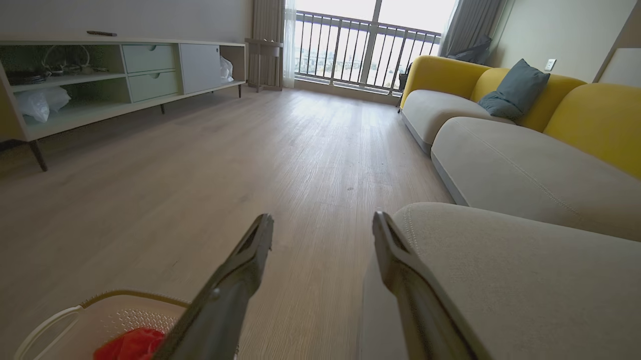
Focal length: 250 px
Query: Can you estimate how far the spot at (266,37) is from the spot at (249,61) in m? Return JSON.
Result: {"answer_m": 0.43}
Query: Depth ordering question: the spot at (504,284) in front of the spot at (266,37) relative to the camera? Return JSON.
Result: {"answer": true}
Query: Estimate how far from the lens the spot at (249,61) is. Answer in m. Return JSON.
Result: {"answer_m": 2.93}
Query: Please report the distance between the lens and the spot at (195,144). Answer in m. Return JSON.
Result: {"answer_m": 1.41}
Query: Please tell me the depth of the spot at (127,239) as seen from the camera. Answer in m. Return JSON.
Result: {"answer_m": 0.75}
